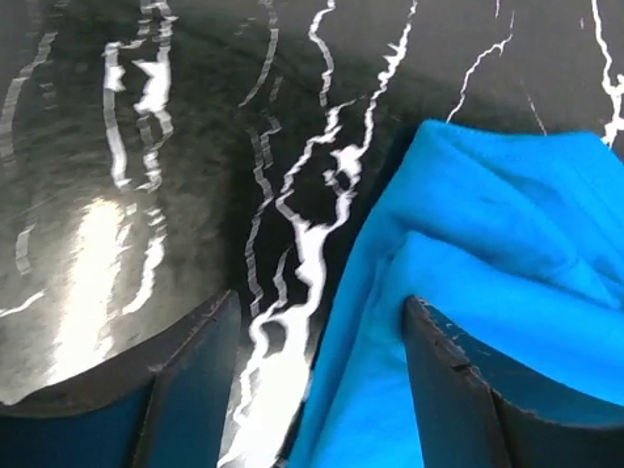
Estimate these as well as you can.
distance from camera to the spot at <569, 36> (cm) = 17.5
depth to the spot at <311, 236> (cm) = 17.3
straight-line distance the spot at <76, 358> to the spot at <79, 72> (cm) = 9.1
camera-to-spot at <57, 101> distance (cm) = 15.8
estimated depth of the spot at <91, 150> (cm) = 16.1
